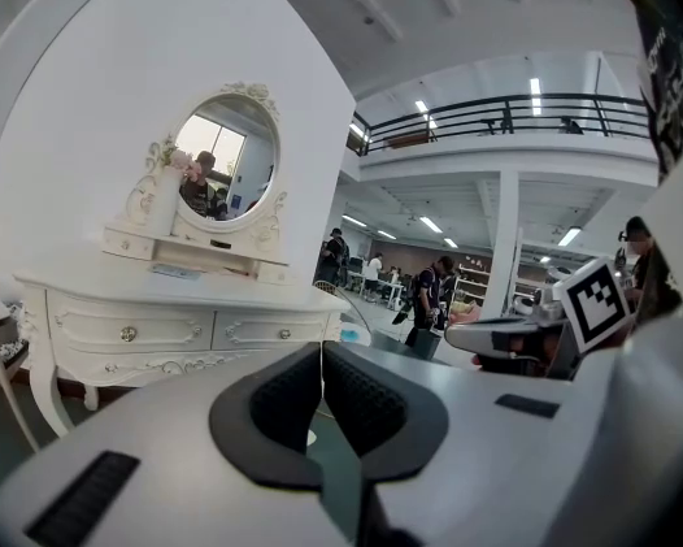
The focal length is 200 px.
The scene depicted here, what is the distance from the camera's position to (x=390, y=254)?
18.631ft

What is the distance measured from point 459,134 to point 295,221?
320.0 centimetres

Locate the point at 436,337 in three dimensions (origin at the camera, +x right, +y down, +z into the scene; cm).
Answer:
(114.6, 77.3, 223.2)

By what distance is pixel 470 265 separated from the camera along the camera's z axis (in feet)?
17.62

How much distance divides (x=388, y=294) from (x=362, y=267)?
44.43 inches

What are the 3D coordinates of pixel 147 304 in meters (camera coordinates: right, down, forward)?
(-0.394, 0.076, 0.292)

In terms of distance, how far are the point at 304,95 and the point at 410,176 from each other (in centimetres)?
243.2

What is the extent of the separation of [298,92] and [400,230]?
16.542 ft

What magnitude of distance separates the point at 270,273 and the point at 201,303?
348 millimetres

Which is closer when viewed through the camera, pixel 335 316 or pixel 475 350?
pixel 475 350

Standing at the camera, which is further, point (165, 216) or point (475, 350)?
point (165, 216)

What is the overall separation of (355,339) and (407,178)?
2784 mm

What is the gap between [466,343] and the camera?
0.623 feet

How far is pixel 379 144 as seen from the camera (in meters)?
3.39

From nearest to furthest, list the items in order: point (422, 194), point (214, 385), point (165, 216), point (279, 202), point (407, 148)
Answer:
point (214, 385), point (165, 216), point (279, 202), point (407, 148), point (422, 194)

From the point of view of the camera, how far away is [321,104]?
2.888ft

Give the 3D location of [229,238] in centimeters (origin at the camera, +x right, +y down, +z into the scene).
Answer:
(-47.4, -14.3, 73.6)

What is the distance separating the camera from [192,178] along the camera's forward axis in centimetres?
59.2

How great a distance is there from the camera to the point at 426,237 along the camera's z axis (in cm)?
549.6

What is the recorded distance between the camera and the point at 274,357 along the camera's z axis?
90 millimetres

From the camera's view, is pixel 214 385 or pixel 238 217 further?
pixel 238 217

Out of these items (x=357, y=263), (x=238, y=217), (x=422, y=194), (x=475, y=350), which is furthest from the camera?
(x=357, y=263)

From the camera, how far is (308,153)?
0.91 m
